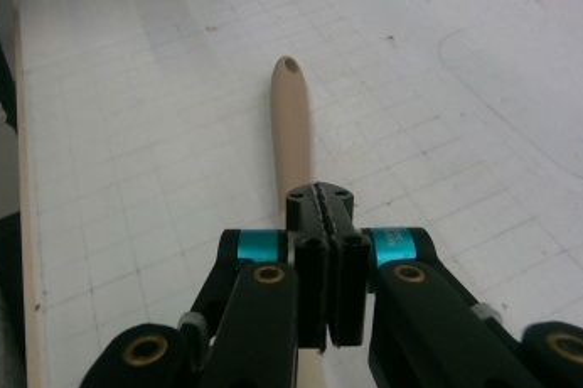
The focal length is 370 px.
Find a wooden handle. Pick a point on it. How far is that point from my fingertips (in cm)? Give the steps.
Where the fingertips would meet: pixel (306, 229), depth ≈ 11.2 cm
Wooden handle: pixel (288, 90), depth ≈ 22.5 cm
Forward = object depth - fingertip depth = 22.5 - 11.2 = 11.3 cm
Right of the fingertips ≈ -0.2 cm
Down from the fingertips ≈ -7.7 cm
Straight-line distance = √(forward² + right² + down²) = √(11.3² + (-0.2)² + (-7.7)²) = 13.7 cm
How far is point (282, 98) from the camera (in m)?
0.22
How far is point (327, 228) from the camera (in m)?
0.08
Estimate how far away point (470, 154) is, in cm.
20.1
